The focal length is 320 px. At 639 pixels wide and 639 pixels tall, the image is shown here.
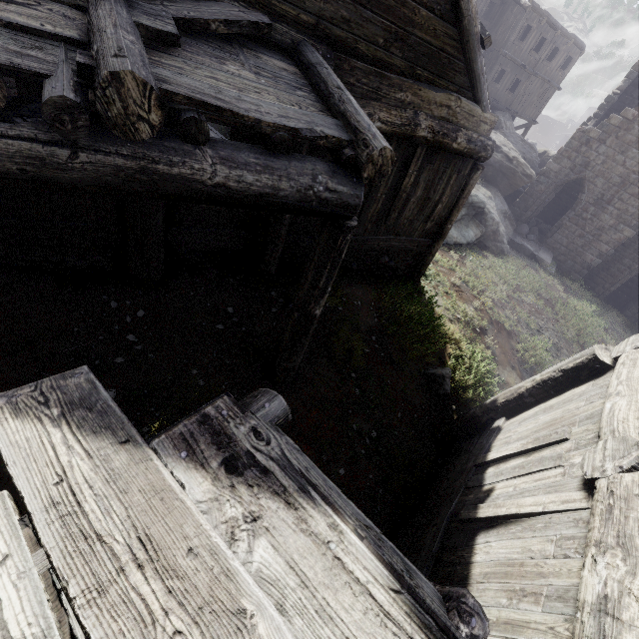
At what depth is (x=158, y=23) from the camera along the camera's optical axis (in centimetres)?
275

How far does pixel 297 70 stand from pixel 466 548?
240 inches

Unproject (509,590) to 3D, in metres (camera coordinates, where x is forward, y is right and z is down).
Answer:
(2.75, 1.64, 2.33)

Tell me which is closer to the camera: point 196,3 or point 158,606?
point 158,606

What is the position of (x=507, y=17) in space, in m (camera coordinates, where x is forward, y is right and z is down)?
(23.64, 13.93, -22.35)

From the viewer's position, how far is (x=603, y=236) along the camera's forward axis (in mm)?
18516

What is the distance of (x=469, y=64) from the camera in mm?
5387

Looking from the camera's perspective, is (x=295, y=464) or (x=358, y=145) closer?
(x=295, y=464)

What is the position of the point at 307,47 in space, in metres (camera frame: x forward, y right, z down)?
(4.08, -0.16, -3.48)

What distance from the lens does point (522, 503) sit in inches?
136

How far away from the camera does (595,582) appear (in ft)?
6.76

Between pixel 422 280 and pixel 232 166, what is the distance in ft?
26.7

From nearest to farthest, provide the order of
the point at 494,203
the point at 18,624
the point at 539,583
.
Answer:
the point at 18,624 < the point at 539,583 < the point at 494,203

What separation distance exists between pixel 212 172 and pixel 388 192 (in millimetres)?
4750

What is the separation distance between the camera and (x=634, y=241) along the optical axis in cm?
1862

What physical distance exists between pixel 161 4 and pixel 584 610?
591cm

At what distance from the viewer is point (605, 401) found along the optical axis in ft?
12.2

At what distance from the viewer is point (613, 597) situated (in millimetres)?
1923

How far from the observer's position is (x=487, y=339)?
9.56 m

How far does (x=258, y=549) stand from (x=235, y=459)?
0.42m

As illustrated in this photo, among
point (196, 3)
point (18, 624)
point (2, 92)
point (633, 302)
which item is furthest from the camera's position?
point (633, 302)

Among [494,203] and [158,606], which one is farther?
[494,203]

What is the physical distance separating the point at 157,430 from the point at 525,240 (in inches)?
900
